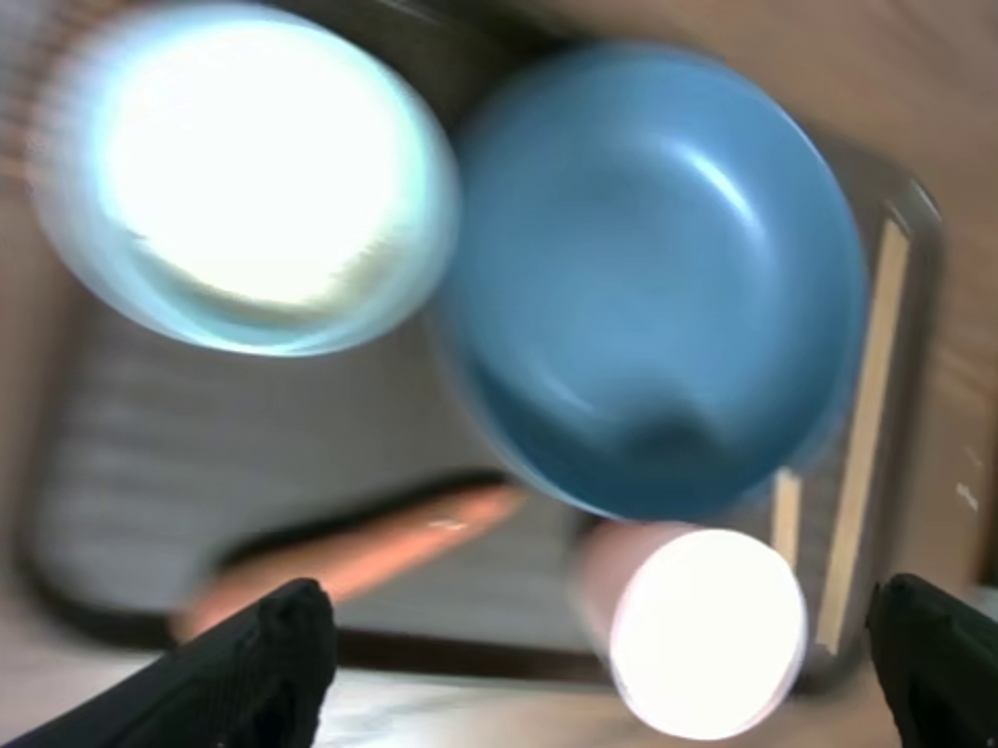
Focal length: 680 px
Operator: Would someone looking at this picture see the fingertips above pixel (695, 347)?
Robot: No.
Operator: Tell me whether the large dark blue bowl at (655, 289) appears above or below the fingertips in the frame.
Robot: In the frame, the large dark blue bowl at (655, 289) is above the fingertips.
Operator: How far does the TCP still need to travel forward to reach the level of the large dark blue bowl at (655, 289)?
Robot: Close to 25.0 cm.
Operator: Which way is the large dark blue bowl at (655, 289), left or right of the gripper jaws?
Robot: Hmm, right.
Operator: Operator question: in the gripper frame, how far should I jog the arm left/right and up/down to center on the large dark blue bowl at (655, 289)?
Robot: It's 2.9 cm right and 3.7 cm down in the gripper's frame.
